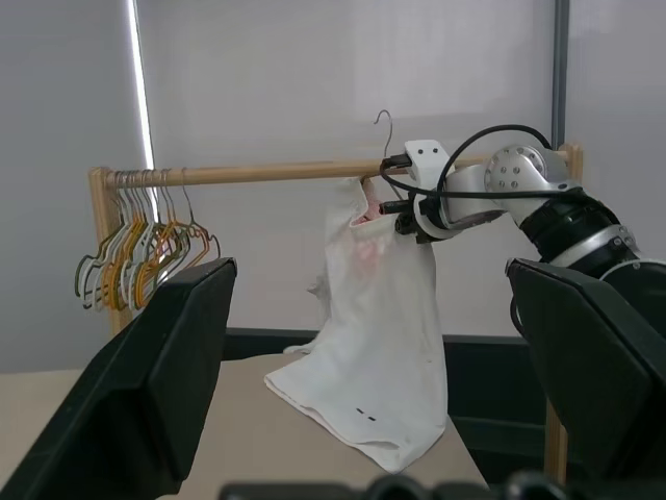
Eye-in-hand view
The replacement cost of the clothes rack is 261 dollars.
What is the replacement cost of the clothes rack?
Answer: The replacement cost of the clothes rack is 261 dollars.
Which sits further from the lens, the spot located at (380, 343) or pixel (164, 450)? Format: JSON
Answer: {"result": "spot located at (380, 343)"}
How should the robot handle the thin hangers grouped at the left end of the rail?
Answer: It should grasp one hanger near its hook and lift it gently so that it does not tangle with the others.
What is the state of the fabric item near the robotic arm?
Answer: Hanging and partly draped over the table
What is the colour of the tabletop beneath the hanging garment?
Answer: Beige
